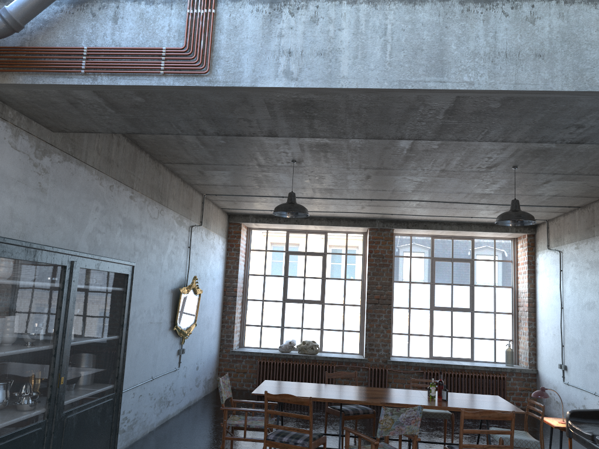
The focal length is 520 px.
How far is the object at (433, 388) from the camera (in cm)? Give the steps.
Opposite edges: (433, 379), (433, 399)
Actual size ≈ 25.1 cm
Apparent size = 399 - 379 = 20 px
Distance = focal length * actual size / apparent size = 520 * 25.1 / 20 = 652.6 cm
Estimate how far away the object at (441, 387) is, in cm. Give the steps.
Opposite edges: (440, 372), (441, 399)
Actual size ≈ 32.8 cm
Apparent size = sqrt((441 - 440)^2 + (399 - 372)^2) = 27 px
Distance = focal length * actual size / apparent size = 520 * 32.8 / 27 = 631.7 cm
